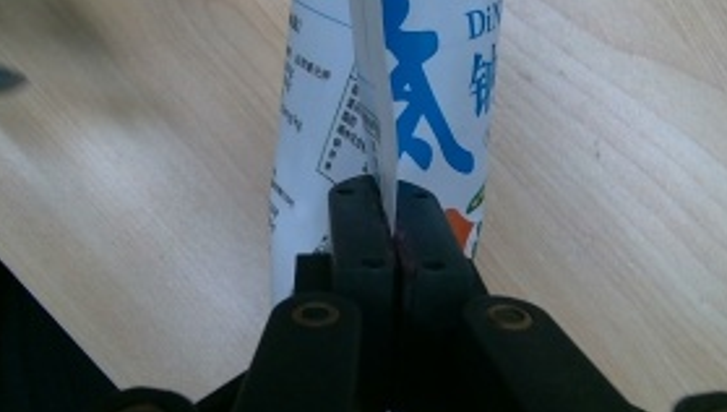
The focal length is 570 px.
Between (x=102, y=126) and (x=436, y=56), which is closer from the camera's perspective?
(x=436, y=56)

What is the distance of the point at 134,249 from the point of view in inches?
9.06

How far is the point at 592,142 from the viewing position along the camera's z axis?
23.3 centimetres

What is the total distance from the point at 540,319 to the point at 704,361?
209 millimetres

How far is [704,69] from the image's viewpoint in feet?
0.761

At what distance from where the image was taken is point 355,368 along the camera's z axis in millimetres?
64

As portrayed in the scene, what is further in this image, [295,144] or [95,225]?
[95,225]

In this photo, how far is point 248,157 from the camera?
0.752 ft

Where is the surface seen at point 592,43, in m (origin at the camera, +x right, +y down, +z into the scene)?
(0.091, -0.065, 0.230)

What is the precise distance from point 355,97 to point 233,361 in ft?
0.503

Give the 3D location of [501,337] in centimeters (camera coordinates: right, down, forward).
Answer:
(1.7, 1.6, 7.1)

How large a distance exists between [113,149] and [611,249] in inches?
8.18

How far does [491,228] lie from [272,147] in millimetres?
95

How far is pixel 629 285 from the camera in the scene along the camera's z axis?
238 millimetres

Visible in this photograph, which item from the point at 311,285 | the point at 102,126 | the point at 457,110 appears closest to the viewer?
the point at 311,285

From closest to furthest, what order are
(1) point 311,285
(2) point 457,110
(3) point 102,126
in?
1. (1) point 311,285
2. (2) point 457,110
3. (3) point 102,126

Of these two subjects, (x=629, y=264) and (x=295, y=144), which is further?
(x=629, y=264)

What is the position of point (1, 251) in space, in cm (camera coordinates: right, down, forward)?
(-15.3, 1.9, 22.9)

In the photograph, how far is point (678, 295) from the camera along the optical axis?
0.782ft

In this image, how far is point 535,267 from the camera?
23.6cm

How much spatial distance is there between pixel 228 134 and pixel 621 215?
0.163 m

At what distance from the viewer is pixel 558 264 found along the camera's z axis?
0.236 metres

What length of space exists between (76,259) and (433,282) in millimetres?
198
